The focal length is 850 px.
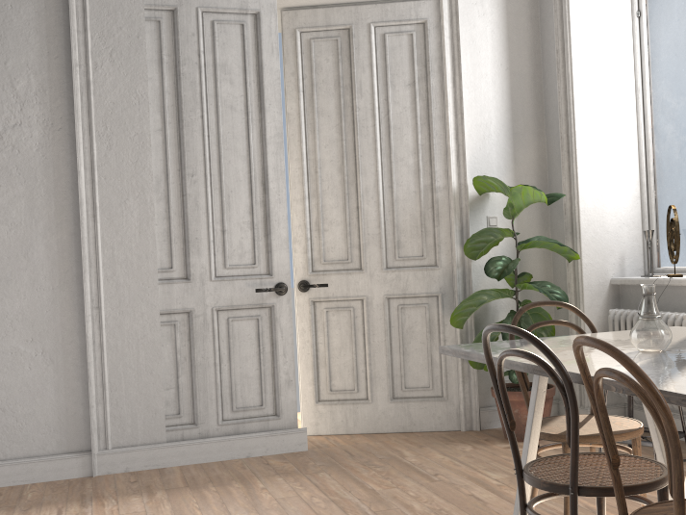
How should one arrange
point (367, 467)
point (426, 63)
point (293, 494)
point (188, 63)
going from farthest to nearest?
1. point (426, 63)
2. point (188, 63)
3. point (367, 467)
4. point (293, 494)

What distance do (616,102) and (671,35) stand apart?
514mm

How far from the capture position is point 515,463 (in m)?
2.64

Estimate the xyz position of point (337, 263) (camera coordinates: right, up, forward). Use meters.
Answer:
(-0.04, -0.04, 5.61)

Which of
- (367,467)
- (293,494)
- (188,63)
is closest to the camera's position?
(293,494)

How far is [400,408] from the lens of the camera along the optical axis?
554cm

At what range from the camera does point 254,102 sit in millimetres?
5190

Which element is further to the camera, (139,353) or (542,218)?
(542,218)

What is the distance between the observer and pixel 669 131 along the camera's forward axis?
5256 millimetres

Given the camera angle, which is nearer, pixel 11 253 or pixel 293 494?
pixel 293 494

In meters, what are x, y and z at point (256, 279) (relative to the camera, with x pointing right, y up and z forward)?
(-0.52, -0.13, 5.15)

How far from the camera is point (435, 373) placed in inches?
218

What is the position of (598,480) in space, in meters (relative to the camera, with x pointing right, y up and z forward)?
(0.75, -0.65, 2.47)

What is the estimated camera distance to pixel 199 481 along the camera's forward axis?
4.55 meters

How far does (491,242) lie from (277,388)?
1604mm

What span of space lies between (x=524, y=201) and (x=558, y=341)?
77.9 inches

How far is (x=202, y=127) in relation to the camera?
16.7 ft

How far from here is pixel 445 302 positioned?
18.1 feet

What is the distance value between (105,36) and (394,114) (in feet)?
6.05

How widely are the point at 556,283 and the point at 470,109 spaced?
1.29 metres

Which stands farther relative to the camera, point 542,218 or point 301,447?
point 542,218

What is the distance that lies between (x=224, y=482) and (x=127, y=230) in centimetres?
153

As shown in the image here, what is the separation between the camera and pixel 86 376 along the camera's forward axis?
4.84m
